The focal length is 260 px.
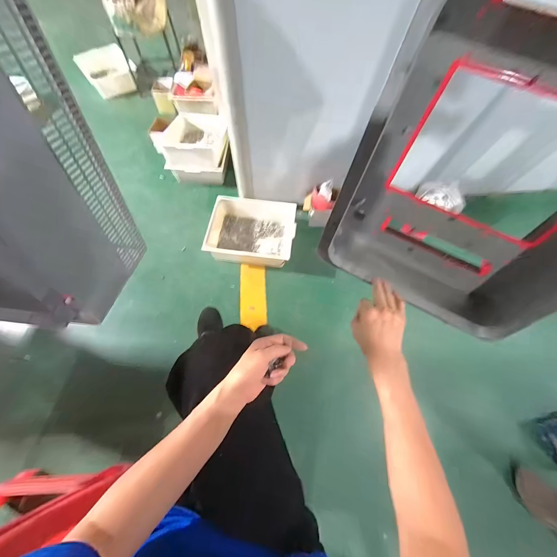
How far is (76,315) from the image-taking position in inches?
17.68

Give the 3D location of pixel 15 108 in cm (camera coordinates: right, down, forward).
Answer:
(-35.3, -22.9, 34.4)

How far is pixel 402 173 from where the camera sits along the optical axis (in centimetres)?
116.8

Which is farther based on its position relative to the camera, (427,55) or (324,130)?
(324,130)

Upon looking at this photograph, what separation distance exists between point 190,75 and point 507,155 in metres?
1.75

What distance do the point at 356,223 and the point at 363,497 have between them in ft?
2.51

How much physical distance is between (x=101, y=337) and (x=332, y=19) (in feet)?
4.44

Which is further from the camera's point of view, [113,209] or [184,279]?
[184,279]

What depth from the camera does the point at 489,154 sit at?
1.08 m

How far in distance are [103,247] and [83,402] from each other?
2.908ft

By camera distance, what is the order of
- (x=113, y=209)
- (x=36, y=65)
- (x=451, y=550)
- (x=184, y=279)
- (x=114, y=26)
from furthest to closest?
(x=114, y=26) > (x=184, y=279) > (x=113, y=209) > (x=36, y=65) > (x=451, y=550)

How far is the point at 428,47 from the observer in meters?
0.35

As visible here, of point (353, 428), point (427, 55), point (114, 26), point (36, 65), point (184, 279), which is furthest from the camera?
point (114, 26)

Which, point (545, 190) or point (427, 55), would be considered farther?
point (545, 190)

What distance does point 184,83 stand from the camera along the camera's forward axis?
60.60 inches

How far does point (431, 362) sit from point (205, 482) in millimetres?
1163

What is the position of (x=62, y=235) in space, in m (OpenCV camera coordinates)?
(-0.325, -0.065, 0.386)

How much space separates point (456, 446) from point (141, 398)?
143.0 centimetres

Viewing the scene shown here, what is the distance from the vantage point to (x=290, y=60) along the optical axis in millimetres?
776

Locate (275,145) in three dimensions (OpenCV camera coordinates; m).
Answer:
(-0.011, -0.499, 0.965)

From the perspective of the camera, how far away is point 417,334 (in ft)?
4.12

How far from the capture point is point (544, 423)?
2.742ft

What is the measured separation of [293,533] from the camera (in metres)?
0.38
